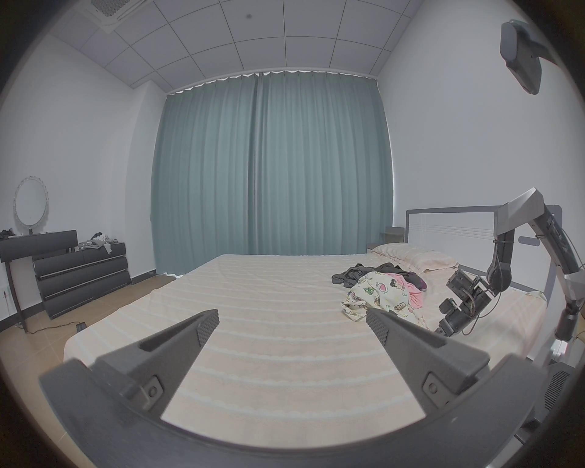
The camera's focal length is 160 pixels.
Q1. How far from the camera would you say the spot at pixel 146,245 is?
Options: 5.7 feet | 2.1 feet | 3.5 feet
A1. 5.7 feet

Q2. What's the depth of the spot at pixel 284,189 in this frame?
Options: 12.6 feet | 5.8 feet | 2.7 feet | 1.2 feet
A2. 5.8 feet

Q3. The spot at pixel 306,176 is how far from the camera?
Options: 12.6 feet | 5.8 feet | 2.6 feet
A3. 5.8 feet

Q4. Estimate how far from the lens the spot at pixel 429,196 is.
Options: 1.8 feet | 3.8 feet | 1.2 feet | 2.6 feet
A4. 3.8 feet

